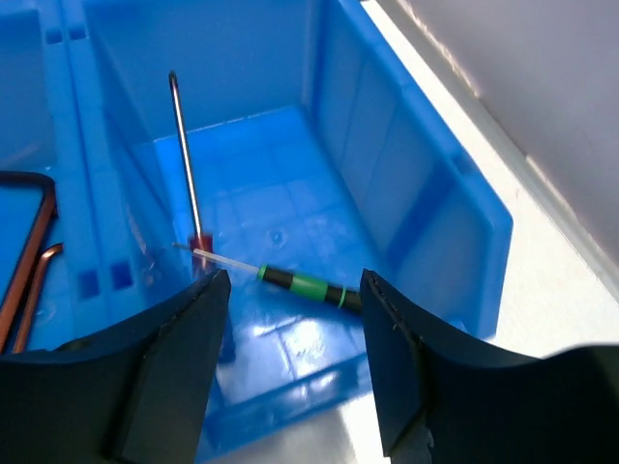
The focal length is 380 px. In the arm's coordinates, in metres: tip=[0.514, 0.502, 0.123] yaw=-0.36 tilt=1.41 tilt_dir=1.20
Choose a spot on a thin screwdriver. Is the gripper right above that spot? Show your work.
Thin screwdriver: at (310, 287)
Where the gripper would land: (288, 340)
Offset right in the picture ≈ 0.012 m
Offset up in the picture ≈ 0.026 m
Picture right, in the arm's axes = (cos(yaw), sin(yaw)) = (cos(-0.36), sin(-0.36)) = (0.936, -0.352)
Picture up, in the arm's axes = (-sin(yaw), cos(yaw)) = (0.352, 0.936)
Move = offset right * picture right + offset up * picture up = 0.012 * (0.936, -0.352) + 0.026 * (0.352, 0.936) = (0.020, 0.020) m
Goal = tip + move = (0.514, 0.502) + (0.020, 0.020) = (0.534, 0.522) m
Length of the move = sqrt(0.020^2 + 0.020^2) = 0.028 m
Lined up (within 0.02 m)? 0.028 >= 0.02, so no
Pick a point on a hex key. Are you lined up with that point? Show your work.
Hex key: at (10, 178)
Where the gripper would land: (288, 340)
Offset right in the picture ≈ -0.199 m
Offset up in the picture ≈ 0.103 m
Picture right, in the arm's axes = (cos(yaw), sin(yaw)) = (cos(-0.36), sin(-0.36)) = (0.936, -0.352)
Picture up, in the arm's axes = (-sin(yaw), cos(yaw)) = (0.352, 0.936)
Move = offset right * picture right + offset up * picture up = -0.199 * (0.936, -0.352) + 0.103 * (0.352, 0.936) = (-0.150, 0.166) m
Goal = tip + move = (0.514, 0.502) + (-0.150, 0.166) = (0.364, 0.668) m
Length of the move = sqrt((-0.150)^2 + 0.166^2) = 0.224 m
Lined up (within 0.02 m)? 0.224 >= 0.02, so no
